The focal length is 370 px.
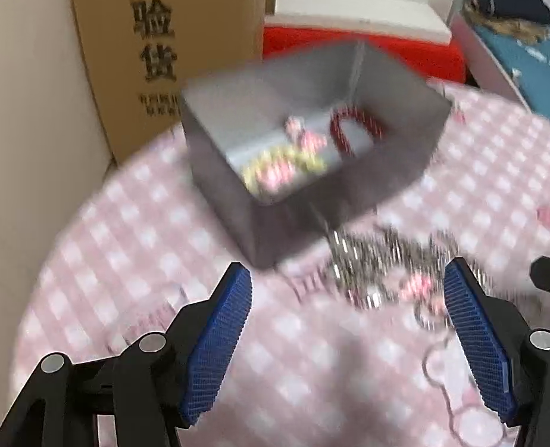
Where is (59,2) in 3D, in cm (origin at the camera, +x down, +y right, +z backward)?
(-47.0, -53.0, -62.8)

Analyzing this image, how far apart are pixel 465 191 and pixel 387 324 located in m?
0.124

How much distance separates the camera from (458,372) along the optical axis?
0.562 ft

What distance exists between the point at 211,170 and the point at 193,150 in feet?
0.084

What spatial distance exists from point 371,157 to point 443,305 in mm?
97

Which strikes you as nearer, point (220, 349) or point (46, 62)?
point (220, 349)

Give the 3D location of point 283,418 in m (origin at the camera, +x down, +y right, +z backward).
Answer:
(0.095, 0.000, -0.163)

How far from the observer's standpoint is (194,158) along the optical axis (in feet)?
0.709

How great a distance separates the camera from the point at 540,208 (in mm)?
235

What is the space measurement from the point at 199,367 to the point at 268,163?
0.604 feet

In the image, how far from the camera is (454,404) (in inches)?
6.33

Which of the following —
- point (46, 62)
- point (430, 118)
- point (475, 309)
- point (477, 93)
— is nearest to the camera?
point (475, 309)

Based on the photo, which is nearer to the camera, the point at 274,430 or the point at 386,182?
the point at 274,430

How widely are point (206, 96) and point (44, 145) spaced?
28.92 inches

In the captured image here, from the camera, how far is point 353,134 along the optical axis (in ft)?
0.893

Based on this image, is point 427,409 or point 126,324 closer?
point 427,409

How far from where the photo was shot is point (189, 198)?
23.8 centimetres

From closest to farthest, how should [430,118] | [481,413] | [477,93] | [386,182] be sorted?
[481,413] < [430,118] < [386,182] < [477,93]

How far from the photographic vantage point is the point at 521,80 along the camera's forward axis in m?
0.877

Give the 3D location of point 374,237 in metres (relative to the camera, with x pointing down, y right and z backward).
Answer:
(0.009, 0.061, -0.222)

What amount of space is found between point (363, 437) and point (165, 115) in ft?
3.084

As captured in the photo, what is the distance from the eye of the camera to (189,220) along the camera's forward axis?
0.227 m

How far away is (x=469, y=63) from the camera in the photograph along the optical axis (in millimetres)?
1153
